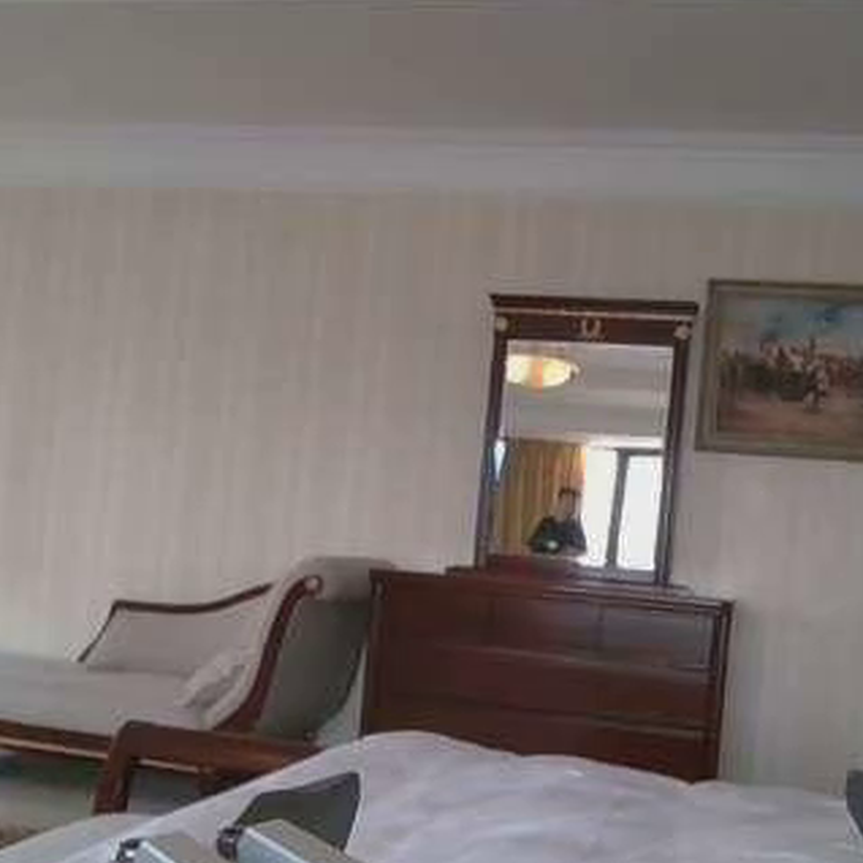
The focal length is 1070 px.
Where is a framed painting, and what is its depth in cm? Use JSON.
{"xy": [818, 370], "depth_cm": 360.8}
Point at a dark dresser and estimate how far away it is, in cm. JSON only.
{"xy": [516, 663], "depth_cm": 332.0}
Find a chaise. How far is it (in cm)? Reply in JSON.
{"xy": [256, 663], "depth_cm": 319.4}
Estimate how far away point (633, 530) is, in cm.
369.6
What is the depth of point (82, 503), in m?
4.079
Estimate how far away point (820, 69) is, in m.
3.121
